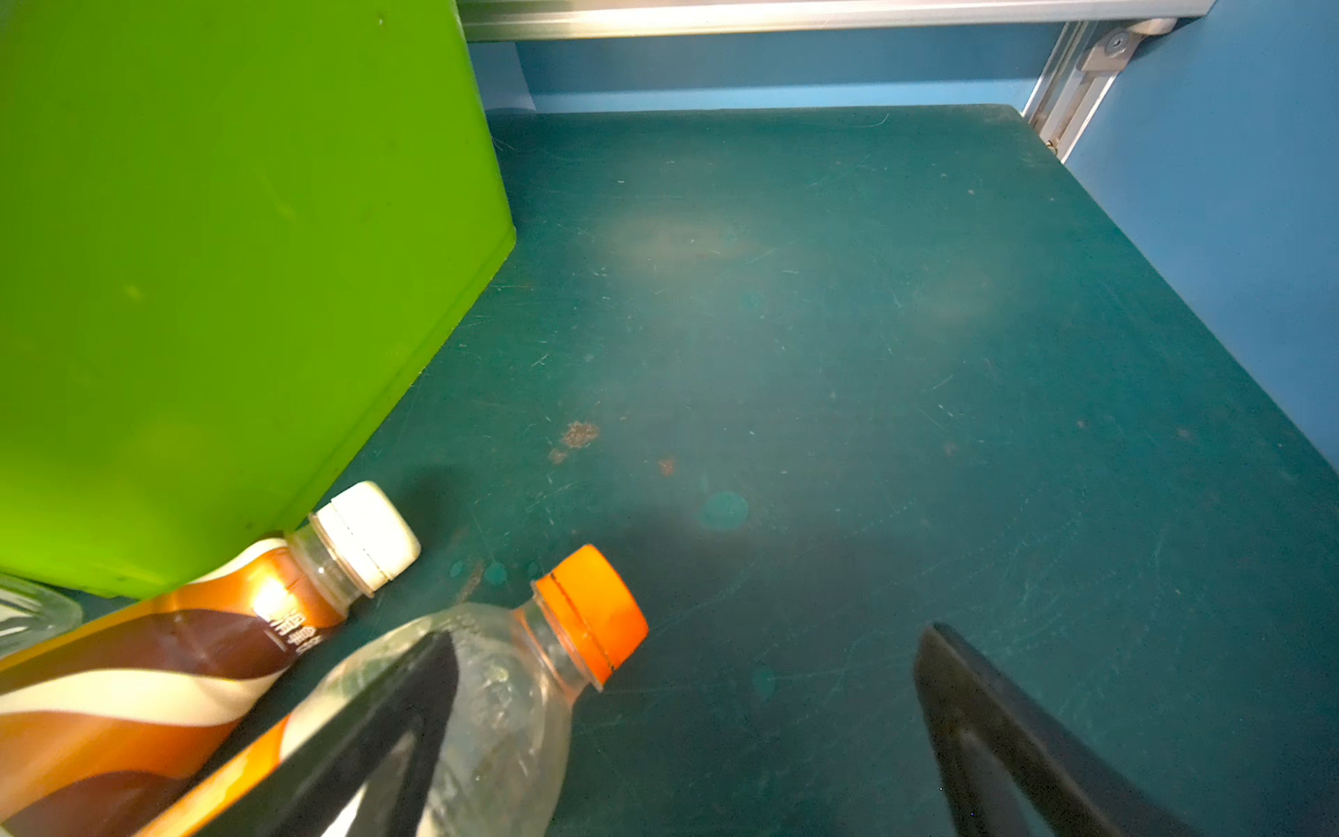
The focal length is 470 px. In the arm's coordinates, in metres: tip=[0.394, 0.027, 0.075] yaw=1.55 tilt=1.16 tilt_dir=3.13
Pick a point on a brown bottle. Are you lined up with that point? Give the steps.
Brown bottle: pixel (182, 653)
Going straight down, the gripper lands at: (673, 708)
Offset right in the image ≈ -0.128 m
Offset up in the image ≈ 0.008 m
Image right, in the arm's axes = (cos(yaw), sin(yaw)) = (cos(1.55), sin(1.55)) = (0.021, 1.000)
Image up, in the arm's axes = (-sin(yaw), cos(yaw)) = (-1.000, 0.021)
Move = offset right × image right + offset up × image up = -0.128 × (0.021, 1.000) + 0.008 × (-1.000, 0.021) = (-0.011, -0.128) m
Goal = tip + move = (0.394, 0.027) + (-0.011, -0.128) = (0.383, -0.101) m
Length of the move = √((-0.011)² + (-0.128)²) = 0.128 m
Lined up (within 0.02 m)? 0.128 ≥ 0.02, so no
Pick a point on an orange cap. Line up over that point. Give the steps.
Orange cap: pixel (593, 610)
Going straight down, the gripper lands at: (673, 708)
Offset right in the image ≈ -0.019 m
Offset up in the image ≈ 0.015 m
Image right, in the arm's axes = (cos(yaw), sin(yaw)) = (cos(1.55), sin(1.55)) = (0.021, 1.000)
Image up, in the arm's axes = (-sin(yaw), cos(yaw)) = (-1.000, 0.021)
Move = offset right × image right + offset up × image up = -0.019 × (0.021, 1.000) + 0.015 × (-1.000, 0.021) = (-0.015, -0.019) m
Goal = tip + move = (0.394, 0.027) + (-0.015, -0.019) = (0.379, 0.008) m
Length of the move = √((-0.015)² + (-0.019)²) = 0.024 m
Lined up to begin with (within 0.02 m)? 0.024 ≥ 0.02, so no
